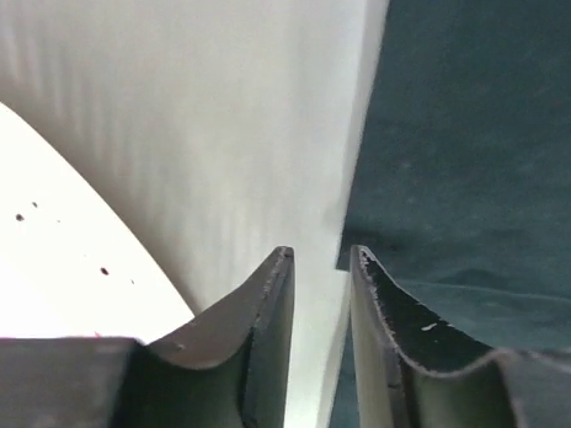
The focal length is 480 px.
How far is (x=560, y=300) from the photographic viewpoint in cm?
18.8

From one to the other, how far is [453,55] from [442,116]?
0.021 meters

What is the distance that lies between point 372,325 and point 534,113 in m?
0.114

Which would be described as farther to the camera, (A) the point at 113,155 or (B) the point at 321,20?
(A) the point at 113,155

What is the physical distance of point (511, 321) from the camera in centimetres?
19.7

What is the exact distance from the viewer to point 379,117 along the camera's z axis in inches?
6.87

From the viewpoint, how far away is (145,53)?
187 mm

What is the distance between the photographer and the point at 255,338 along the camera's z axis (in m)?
0.083

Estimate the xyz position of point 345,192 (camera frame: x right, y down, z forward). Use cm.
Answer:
(2.4, -0.9, 19.2)

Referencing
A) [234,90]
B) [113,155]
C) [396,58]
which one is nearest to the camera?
[396,58]

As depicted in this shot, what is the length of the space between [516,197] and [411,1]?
81 mm

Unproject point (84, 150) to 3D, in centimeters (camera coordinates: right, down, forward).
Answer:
(-8.7, -2.8, 21.3)

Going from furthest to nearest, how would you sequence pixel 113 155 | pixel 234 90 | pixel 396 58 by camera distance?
pixel 113 155 → pixel 234 90 → pixel 396 58

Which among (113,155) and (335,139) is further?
(113,155)

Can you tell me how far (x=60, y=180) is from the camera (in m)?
0.205

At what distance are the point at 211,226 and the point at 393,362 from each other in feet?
0.507

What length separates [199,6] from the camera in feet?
0.571

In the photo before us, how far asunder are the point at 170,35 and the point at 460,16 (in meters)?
0.105

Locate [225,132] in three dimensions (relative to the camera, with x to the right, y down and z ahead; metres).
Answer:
(-0.024, -0.033, 0.193)

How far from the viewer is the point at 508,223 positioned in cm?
17.9

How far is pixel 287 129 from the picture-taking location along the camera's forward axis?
186mm

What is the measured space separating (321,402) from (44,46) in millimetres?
205

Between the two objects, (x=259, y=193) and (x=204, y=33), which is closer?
(x=204, y=33)
